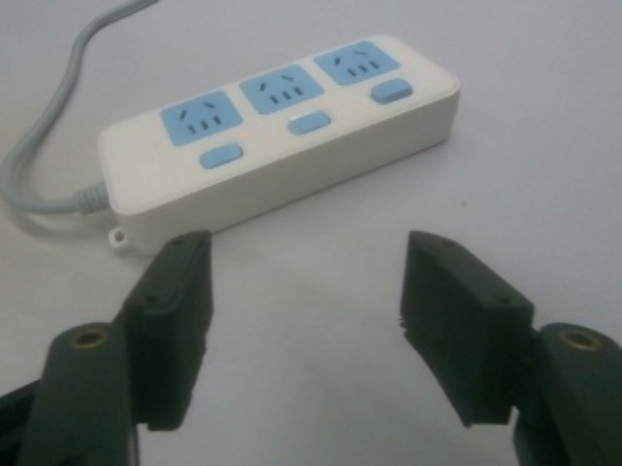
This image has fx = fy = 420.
Input: Which is more close to camera, pixel (440, 397) or pixel (381, 222)? Answer in a sentence.
Output: That would be pixel (440, 397).
Input: Camera-to-pixel (257, 426) range? Tell me briefly.
Output: Approximately 14 cm.
Input: Need depth of pixel (449, 162) from the camera. Tell me briefly.
Output: 21 cm, roughly.
Input: How far from the camera would you say pixel (387, 88) is? Tell me briefly.
Output: About 20 cm from the camera.
